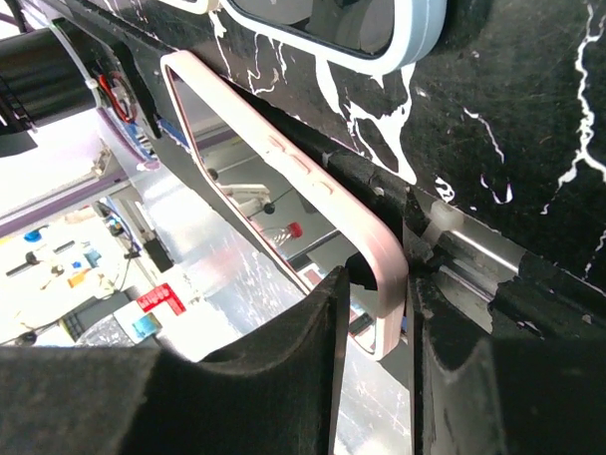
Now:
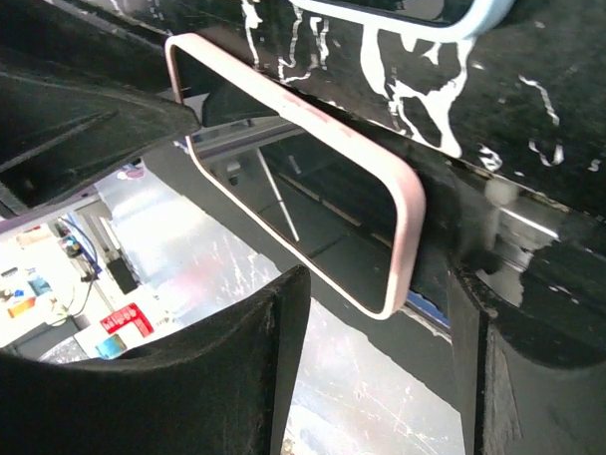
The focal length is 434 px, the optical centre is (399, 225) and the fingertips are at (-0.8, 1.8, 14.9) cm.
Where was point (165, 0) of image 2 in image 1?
[146, 4]
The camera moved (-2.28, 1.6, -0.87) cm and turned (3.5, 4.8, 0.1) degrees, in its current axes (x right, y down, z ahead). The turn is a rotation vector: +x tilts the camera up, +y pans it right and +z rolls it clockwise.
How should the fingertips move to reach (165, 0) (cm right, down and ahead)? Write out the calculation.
Same point in image 1: (146, 4)
Lens distortion: small
With the camera's turn undone = (146, 4) rotated by (-3.5, -4.8, -0.1) degrees = (103, 26)
Parallax in x = 103 − 165 = -62 px
Pixels from centre = 103 − 399 = -296 px
Depth = (focal length × move right − pixels from centre × move ahead) ÷ parallax = (434 × (-2.28) − (-296) × (-0.87)) ÷ (-62) = (-989.52 − 257.52) ÷ (-62) = -1247.04 ÷ (-62) = 20.1 cm
Right of the camera ≈ -10.9 cm
Down from the camera ≈ -10.5 cm
From the fingertips = (right, down, depth) − fingertips = (-10.9, -10.5, 20.1) − (-0.8, 1.8, 14.9) = (-10.1, -12.3, 5.2) cm
Between the fingers? no
